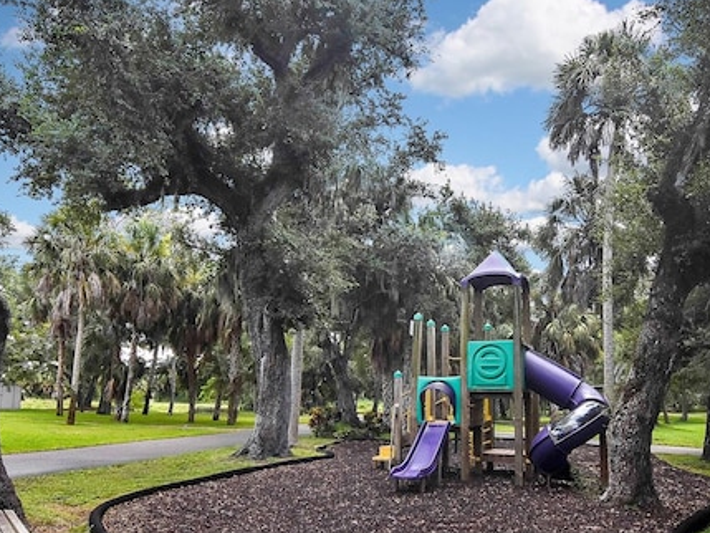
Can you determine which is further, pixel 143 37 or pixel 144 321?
pixel 144 321

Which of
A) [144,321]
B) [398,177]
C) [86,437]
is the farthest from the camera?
[144,321]

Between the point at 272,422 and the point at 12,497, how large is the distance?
28.1 feet

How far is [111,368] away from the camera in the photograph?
37.1 m

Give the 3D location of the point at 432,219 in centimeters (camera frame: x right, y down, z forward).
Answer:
(315, -188, 2731)

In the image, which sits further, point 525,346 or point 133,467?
point 133,467

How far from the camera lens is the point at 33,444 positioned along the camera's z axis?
60.1 feet

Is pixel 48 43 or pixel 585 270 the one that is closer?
pixel 48 43

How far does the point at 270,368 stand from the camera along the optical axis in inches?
626

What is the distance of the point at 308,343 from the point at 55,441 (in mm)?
16504

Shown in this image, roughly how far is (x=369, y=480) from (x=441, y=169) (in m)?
9.55

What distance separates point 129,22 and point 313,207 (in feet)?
24.9

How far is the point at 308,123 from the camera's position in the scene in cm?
1491

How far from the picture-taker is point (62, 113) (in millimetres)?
13512

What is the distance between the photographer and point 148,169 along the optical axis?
14.0 m

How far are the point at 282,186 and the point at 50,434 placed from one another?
11558mm

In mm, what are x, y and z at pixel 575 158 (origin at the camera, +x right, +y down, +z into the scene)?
(8422, -4141, 25603)

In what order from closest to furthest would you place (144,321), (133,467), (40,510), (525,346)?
1. (40,510)
2. (525,346)
3. (133,467)
4. (144,321)

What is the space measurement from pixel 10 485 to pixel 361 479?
18.9ft

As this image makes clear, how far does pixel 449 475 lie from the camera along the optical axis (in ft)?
38.6

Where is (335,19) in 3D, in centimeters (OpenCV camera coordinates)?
(-39, -528, 1491)

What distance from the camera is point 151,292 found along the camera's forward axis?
30646mm

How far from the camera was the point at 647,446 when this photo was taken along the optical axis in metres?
8.64
